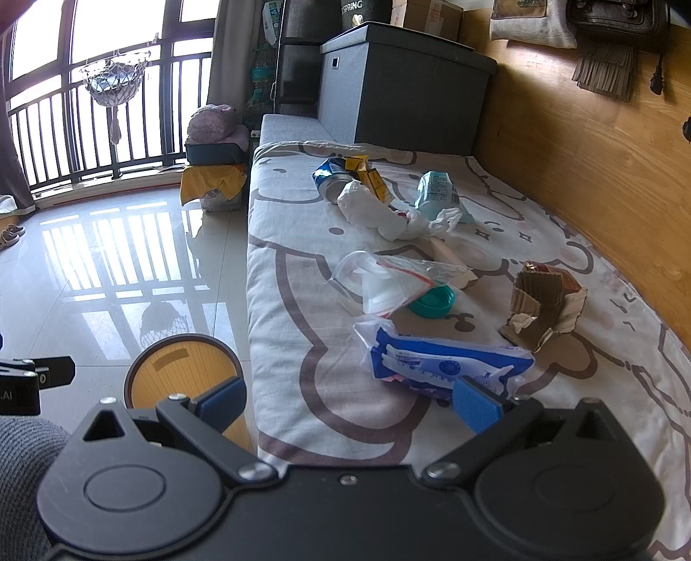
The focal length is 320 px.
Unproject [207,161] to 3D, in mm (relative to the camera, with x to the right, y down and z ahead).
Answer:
(-714, -677, 1351)

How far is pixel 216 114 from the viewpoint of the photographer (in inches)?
50.02

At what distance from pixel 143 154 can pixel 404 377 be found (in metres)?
2.334

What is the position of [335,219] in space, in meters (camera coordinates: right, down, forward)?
(-0.026, -0.112, 0.441)

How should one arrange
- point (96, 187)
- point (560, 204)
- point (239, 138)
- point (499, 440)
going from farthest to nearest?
point (96, 187)
point (239, 138)
point (560, 204)
point (499, 440)

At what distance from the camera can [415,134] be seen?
736 millimetres

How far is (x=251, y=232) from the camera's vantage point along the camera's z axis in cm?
39.8

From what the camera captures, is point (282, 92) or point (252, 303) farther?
point (282, 92)

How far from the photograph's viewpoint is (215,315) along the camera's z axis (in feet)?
3.290

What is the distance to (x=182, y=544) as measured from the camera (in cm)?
3.3

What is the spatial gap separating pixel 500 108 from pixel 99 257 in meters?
1.690

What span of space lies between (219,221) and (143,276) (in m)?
0.528

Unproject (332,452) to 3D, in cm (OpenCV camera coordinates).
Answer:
(-1.4, 9.8, 18.8)

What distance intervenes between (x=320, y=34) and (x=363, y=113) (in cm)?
79.2

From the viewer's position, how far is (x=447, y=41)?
1.861 feet

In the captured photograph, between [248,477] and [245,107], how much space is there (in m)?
1.950

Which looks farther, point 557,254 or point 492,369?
point 557,254

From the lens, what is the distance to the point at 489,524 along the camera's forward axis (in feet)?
0.131

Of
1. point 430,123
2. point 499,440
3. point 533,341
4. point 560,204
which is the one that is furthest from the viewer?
point 430,123

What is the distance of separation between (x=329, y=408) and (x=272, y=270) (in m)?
0.170

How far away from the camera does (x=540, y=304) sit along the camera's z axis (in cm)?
27.7

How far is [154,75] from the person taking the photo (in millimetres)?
1372

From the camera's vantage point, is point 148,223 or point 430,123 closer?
point 430,123
